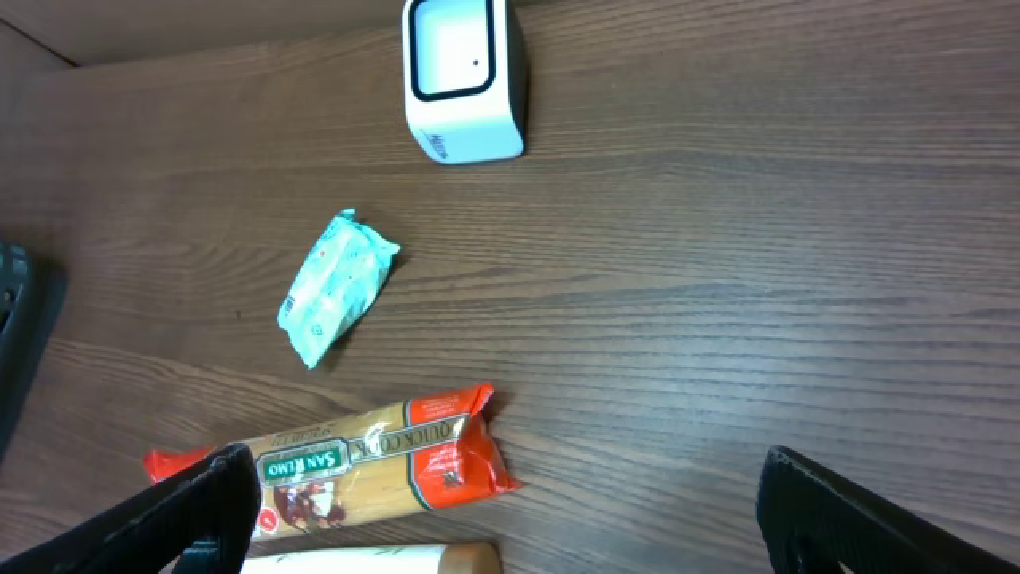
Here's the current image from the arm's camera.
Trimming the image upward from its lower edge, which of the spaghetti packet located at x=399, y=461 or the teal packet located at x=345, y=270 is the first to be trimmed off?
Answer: The spaghetti packet
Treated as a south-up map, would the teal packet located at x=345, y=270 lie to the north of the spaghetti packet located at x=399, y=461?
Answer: No
